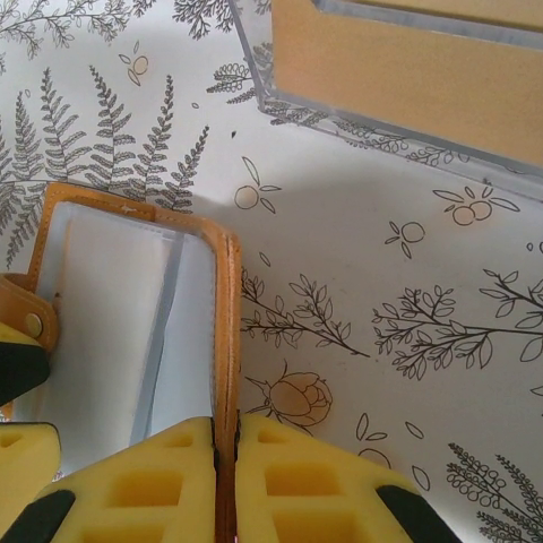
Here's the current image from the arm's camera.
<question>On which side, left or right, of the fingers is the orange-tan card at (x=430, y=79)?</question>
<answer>right</answer>
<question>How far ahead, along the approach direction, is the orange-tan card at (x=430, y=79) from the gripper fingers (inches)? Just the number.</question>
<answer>1.5</answer>
